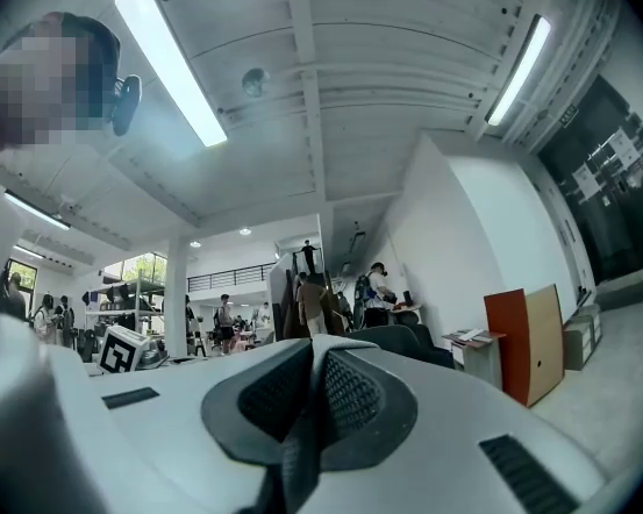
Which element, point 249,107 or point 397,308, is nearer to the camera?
point 249,107

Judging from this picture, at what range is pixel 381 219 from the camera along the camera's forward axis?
357.9 centimetres

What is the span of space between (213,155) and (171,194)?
38.01 inches

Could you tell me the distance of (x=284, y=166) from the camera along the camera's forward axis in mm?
1969

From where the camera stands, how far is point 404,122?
157.2 centimetres

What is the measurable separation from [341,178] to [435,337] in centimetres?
270.9

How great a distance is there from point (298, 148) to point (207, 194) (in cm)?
141.1

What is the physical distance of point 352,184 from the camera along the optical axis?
2516 mm

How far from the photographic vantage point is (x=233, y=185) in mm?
2062

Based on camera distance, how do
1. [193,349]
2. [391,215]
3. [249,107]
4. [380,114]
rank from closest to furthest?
1. [249,107]
2. [380,114]
3. [193,349]
4. [391,215]

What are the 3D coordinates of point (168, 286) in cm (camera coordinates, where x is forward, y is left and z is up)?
(213.6, 233.4, -46.8)

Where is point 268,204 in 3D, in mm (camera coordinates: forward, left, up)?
(2532, 811, 805)

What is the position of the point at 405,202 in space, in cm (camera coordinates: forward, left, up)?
(252.2, -130.0, 83.1)

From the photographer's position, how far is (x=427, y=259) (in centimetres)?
224.7

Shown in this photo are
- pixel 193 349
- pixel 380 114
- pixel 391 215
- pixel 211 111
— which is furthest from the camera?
pixel 391 215

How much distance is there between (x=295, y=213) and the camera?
8.284 feet

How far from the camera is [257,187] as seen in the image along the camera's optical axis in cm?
221.3

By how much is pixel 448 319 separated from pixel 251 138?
121.97 inches

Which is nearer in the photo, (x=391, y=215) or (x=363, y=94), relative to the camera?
(x=363, y=94)

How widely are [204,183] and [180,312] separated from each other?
1.917m

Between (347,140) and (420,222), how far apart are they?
145.3 cm

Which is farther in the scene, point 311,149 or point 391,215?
point 391,215

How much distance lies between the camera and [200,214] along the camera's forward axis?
2.432m
